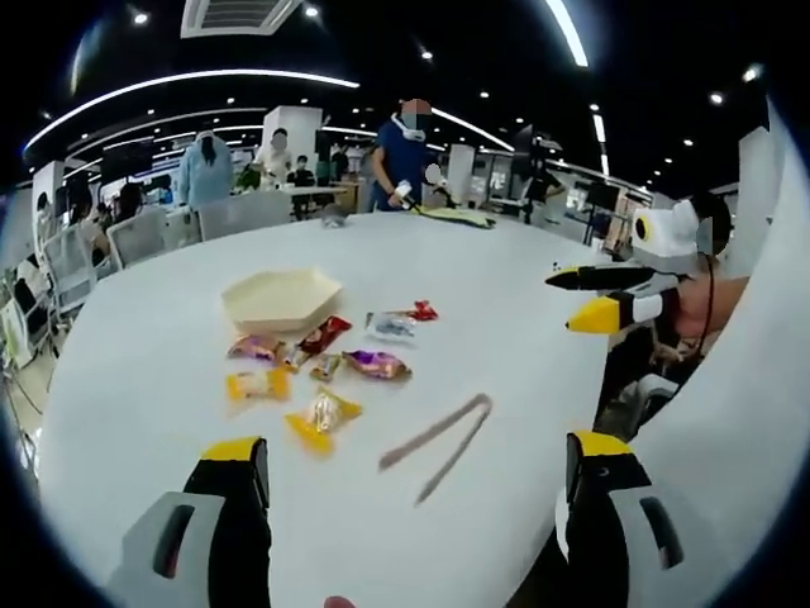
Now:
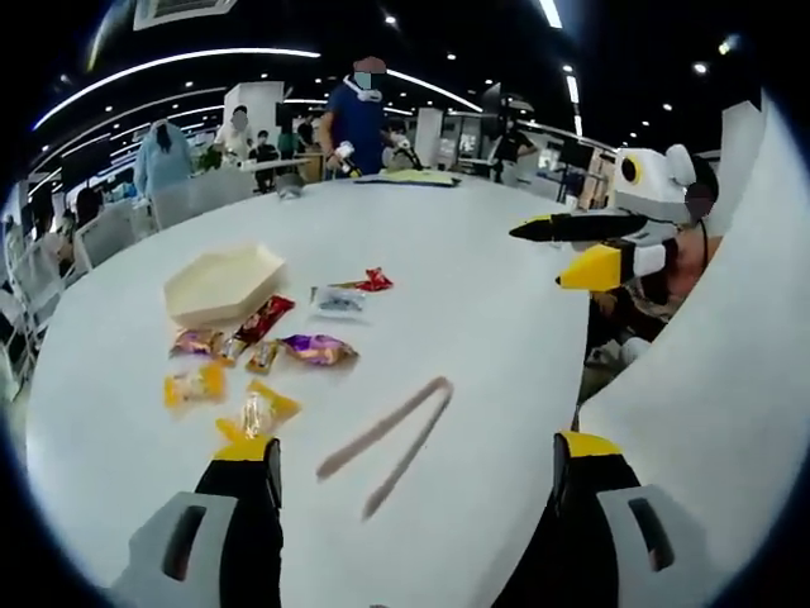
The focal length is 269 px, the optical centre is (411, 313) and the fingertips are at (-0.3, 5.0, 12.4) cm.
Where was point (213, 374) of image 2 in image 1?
[278, 377]
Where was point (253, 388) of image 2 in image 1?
[321, 391]
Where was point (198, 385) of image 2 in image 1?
[264, 385]
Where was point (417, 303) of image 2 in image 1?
[460, 333]
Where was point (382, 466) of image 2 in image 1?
[433, 462]
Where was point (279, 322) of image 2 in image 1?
[338, 339]
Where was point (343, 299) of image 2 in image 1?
[397, 325]
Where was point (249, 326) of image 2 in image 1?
[313, 339]
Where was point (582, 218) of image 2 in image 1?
[604, 270]
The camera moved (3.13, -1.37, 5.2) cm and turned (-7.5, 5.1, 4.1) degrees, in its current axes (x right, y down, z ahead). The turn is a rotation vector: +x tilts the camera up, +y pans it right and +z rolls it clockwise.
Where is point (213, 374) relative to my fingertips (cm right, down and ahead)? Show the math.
Same point in image 1: (278, 377)
Lens distortion: too large to triangulate
Depth ≈ 21.1 cm
Right of the camera ≈ -20.0 cm
Down from the camera ≈ 6.1 cm
From the fingertips = (right, down, depth) - fingertips = (-20.0, 6.1, 21.1) - (-0.3, 5.0, 12.4) = (-19.7, 1.1, 8.7) cm
Between the fingers? no
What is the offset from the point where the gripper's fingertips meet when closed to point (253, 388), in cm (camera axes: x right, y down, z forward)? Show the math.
Same point in image 1: (321, 391)
Lens distortion: too large to triangulate
Depth ≈ 20.5 cm
Right of the camera ≈ -14.2 cm
Down from the camera ≈ 6.7 cm
From the fingertips = (right, down, depth) - fingertips = (-14.2, 6.7, 20.5) - (-0.3, 5.0, 12.4) = (-13.9, 1.7, 8.1) cm
Between the fingers? no
